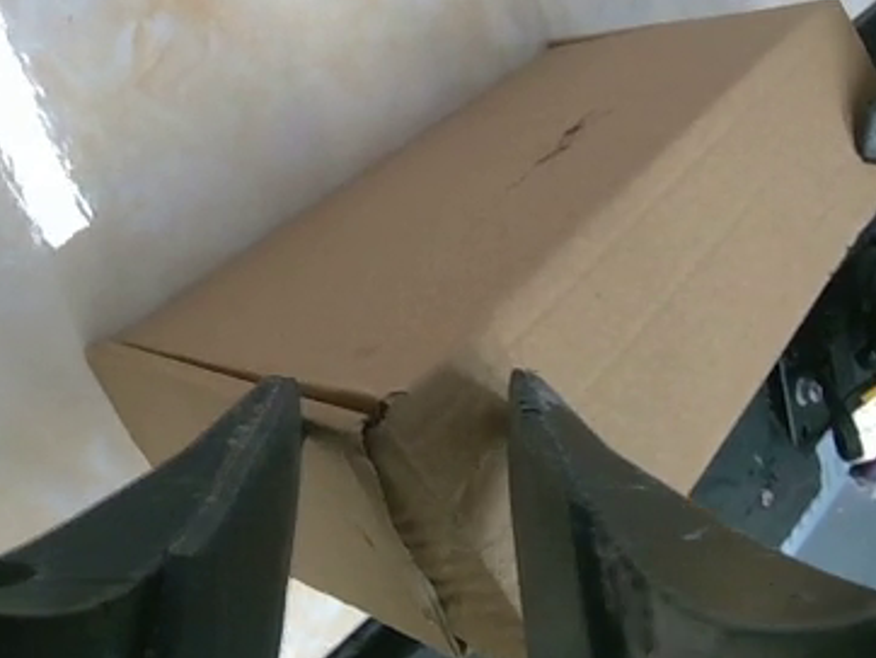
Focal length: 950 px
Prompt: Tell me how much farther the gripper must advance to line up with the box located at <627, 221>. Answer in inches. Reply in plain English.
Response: Along where the gripper points, the separation between its tips and the box located at <627, 221> is 1.6in.

